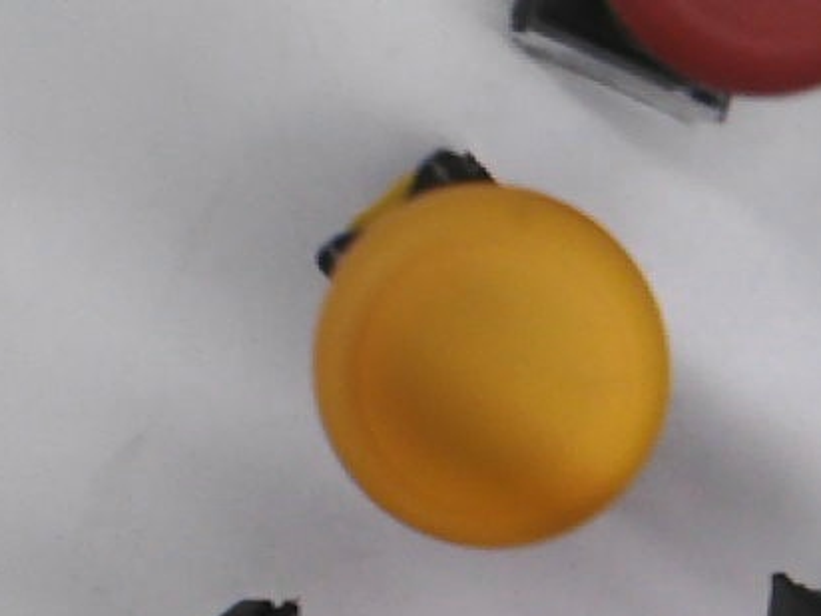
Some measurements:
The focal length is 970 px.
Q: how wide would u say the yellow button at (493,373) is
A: Roughly 0.038 m
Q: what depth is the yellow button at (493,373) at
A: Roughly 0.102 m
